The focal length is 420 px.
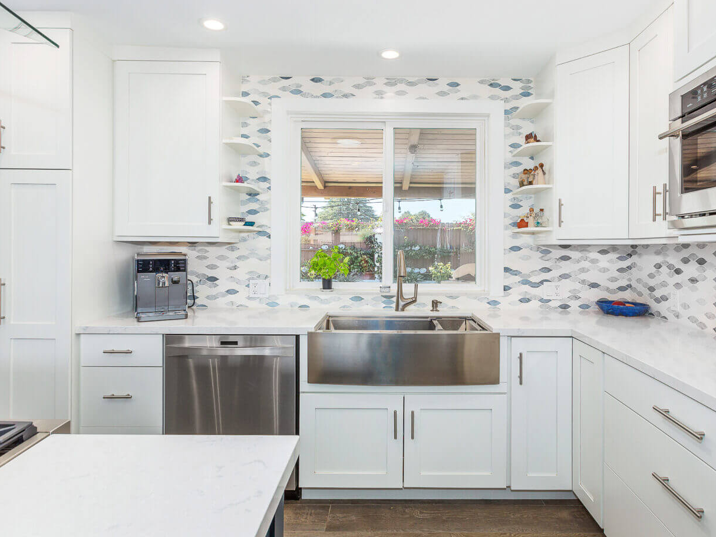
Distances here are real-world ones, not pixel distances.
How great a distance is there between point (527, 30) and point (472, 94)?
2.03ft

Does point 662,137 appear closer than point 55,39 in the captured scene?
Yes

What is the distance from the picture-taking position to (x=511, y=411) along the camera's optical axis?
2.07 metres

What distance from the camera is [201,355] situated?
2148 millimetres

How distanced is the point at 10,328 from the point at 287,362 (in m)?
1.34

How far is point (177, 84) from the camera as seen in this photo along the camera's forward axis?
2401 millimetres

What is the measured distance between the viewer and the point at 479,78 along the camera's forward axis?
2702 mm

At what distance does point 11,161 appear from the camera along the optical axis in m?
2.07

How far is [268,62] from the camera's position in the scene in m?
2.56

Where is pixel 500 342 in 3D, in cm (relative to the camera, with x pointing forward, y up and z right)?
(205, -36, 70)

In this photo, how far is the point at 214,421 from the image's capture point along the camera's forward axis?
2.15 meters

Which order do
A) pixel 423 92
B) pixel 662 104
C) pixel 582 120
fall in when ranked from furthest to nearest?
pixel 423 92 → pixel 582 120 → pixel 662 104

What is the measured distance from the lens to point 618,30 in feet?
6.85

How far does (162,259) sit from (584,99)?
249 centimetres

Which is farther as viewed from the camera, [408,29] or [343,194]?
[343,194]

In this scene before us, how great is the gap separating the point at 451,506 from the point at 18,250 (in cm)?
246

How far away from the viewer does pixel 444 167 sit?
2824mm

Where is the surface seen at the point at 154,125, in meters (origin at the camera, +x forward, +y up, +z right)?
(2.41, 0.81, -1.14)

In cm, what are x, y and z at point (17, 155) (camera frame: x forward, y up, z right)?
(207, 54, -163)

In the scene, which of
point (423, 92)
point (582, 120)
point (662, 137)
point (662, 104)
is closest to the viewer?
point (662, 137)

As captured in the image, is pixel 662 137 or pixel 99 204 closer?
pixel 662 137

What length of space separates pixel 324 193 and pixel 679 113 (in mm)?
1973

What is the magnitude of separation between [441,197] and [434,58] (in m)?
0.86
